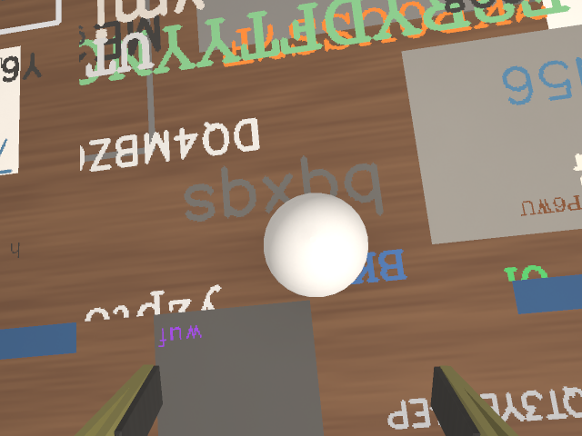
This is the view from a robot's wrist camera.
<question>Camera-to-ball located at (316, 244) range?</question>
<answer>About 13.7 cm</answer>
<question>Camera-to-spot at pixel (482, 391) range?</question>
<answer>About 16.3 cm</answer>
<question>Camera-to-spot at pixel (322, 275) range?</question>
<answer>About 13.9 cm</answer>
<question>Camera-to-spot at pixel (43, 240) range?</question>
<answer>About 19.4 cm</answer>
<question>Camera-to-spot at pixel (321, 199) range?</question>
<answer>About 14.7 cm</answer>
